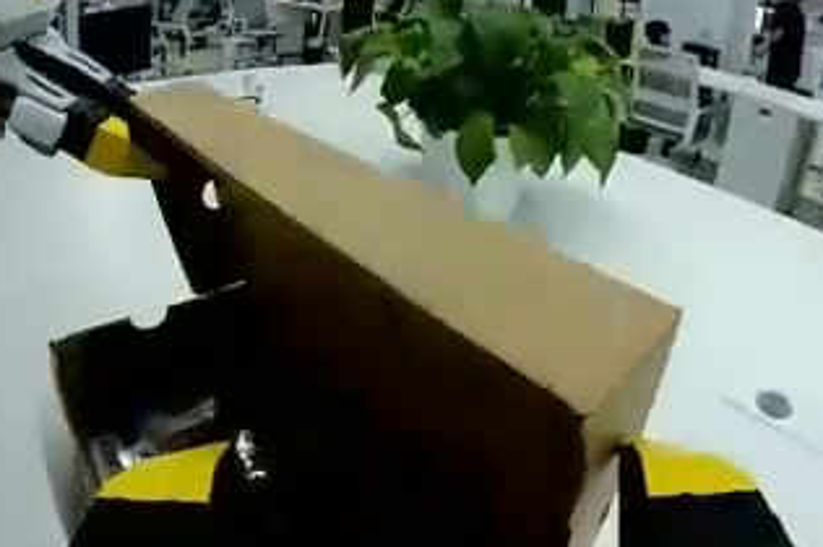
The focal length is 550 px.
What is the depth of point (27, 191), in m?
0.698
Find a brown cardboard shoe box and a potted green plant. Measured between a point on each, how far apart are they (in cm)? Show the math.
Brown cardboard shoe box: at (123, 358), depth ≈ 32.5 cm
Potted green plant: at (488, 92), depth ≈ 60.9 cm
Gap across the image ≈ 36.3 cm
Depth gap = 60.9 - 32.5 = 28.4 cm
Straight-line distance = sqrt(gap across the image^2 + depth gap^2) = sqrt(36.3^2 + 28.4^2) = 46.1 cm
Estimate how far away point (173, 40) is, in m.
5.138
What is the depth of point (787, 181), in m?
2.665
